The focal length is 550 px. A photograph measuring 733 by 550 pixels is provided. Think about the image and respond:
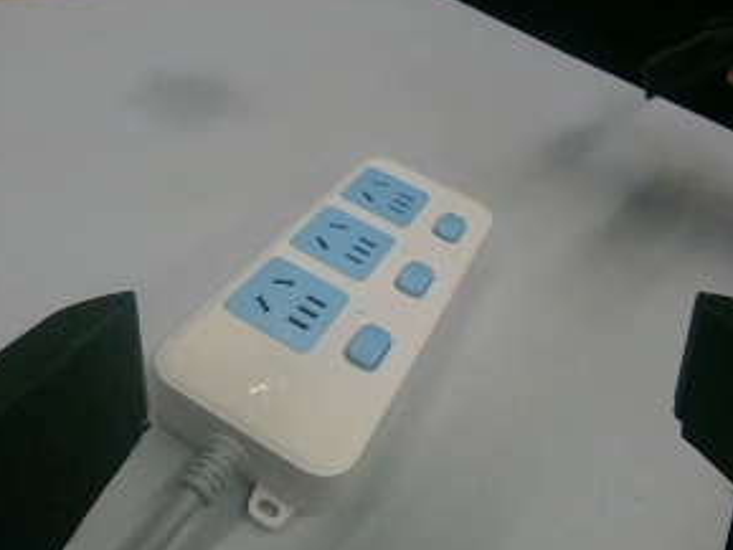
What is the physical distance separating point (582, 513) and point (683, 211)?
261mm

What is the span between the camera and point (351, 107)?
0.369 m

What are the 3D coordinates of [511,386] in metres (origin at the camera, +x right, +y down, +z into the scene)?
(0.060, 0.047, 0.231)

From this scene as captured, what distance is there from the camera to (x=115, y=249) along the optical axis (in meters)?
0.233

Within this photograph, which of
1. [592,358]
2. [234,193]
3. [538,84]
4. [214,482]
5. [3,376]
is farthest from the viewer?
[538,84]

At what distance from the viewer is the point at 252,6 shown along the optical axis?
0.447m

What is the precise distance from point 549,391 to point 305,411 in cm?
11.7

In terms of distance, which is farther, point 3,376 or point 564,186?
point 564,186

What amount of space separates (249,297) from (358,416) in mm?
57

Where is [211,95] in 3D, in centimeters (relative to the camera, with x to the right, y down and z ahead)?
(-9.6, -11.2, 34.0)

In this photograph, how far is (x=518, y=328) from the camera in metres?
0.257

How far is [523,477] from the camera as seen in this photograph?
0.202m

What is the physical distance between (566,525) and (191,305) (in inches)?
6.38

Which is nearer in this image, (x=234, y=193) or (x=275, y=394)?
(x=275, y=394)

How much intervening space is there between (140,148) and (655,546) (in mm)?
289

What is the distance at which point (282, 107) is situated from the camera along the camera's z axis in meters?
0.349

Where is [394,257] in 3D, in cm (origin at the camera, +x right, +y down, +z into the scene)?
(1.1, -0.7, 22.6)

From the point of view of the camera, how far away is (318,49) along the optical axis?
41.9 centimetres

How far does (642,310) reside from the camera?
28.9cm

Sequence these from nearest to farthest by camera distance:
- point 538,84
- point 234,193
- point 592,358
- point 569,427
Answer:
1. point 569,427
2. point 592,358
3. point 234,193
4. point 538,84

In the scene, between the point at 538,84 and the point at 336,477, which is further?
the point at 538,84

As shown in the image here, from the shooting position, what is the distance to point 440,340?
0.787ft

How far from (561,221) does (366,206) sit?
144 mm
